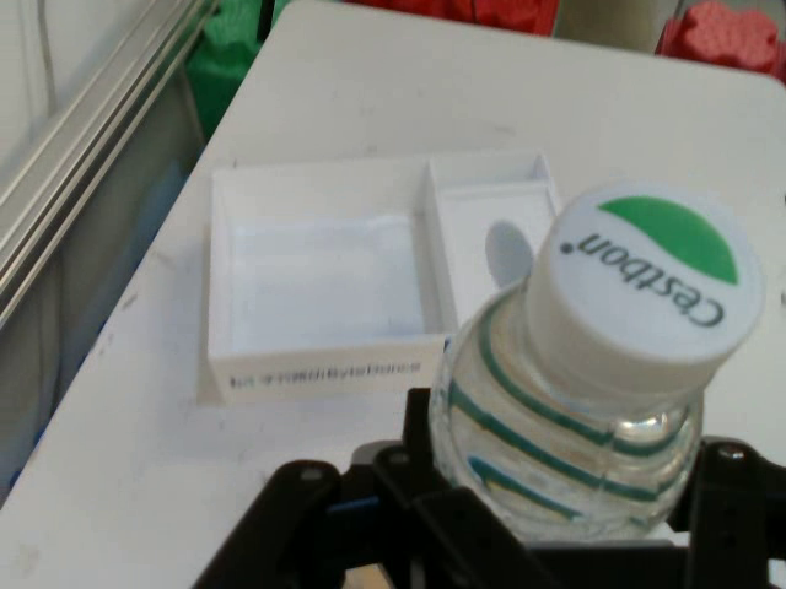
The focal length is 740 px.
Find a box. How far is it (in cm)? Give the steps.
Pixel: (350, 264)
Endpoints: (374, 159), (390, 390)
Size in the image = sqrt((390 - 374)**2 + (390 - 159)**2) = 232 px
True size ~ 21.0 cm
Distance = focal length * true size / size in the image = 740 * 21.0 / 232 = 67.0 cm
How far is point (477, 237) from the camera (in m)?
0.63
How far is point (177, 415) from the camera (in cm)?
61.0
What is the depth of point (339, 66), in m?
0.87
